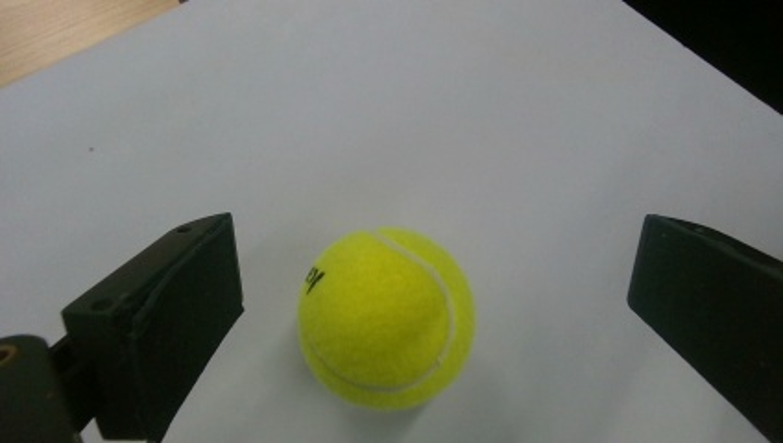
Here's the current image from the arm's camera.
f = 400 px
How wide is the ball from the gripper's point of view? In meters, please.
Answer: 0.060
